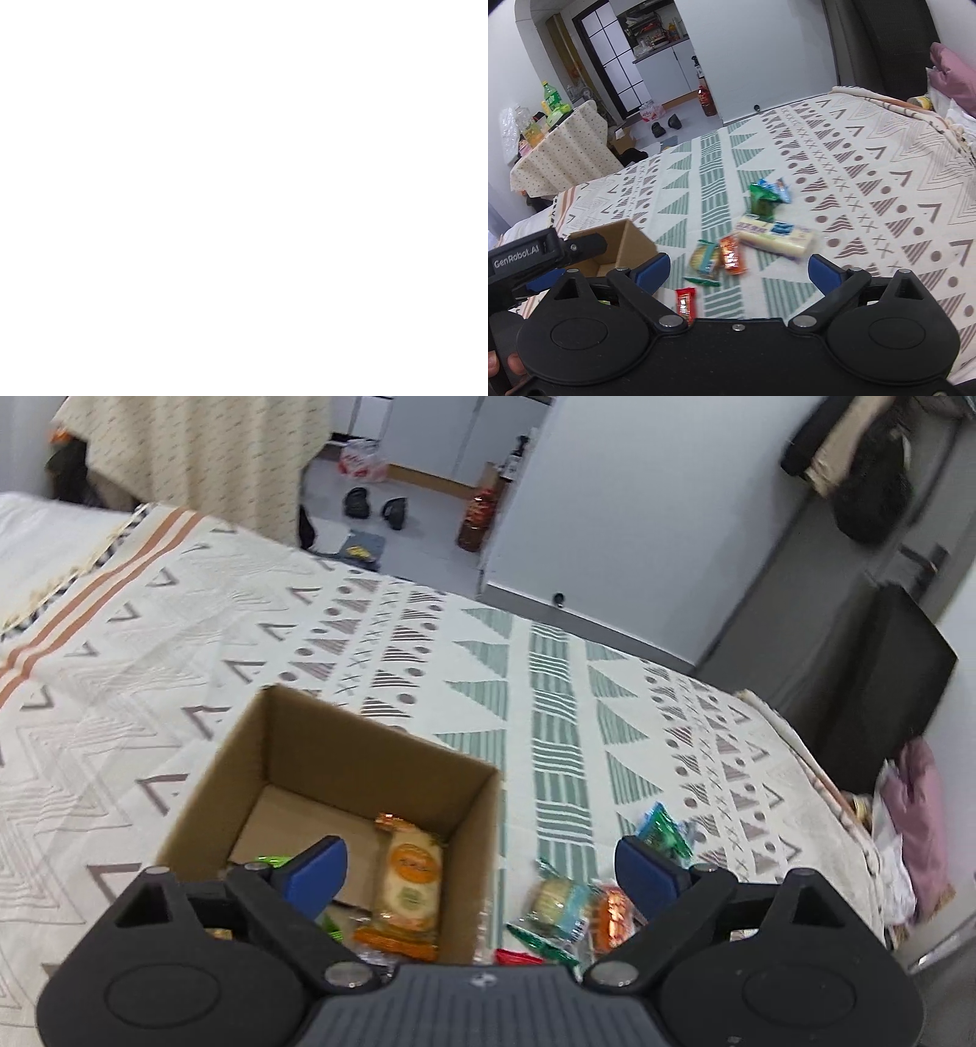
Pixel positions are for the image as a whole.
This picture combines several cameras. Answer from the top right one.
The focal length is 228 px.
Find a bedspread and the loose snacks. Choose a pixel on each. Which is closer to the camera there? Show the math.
Bedspread: pixel (869, 170), depth ~ 34.3 cm
Loose snacks: pixel (729, 256), depth ~ 29.3 cm
Compare the depths: 29.3 < 34.3
Closer to the camera: loose snacks
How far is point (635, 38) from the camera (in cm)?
217.7
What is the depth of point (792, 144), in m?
0.468
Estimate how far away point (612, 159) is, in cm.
94.1
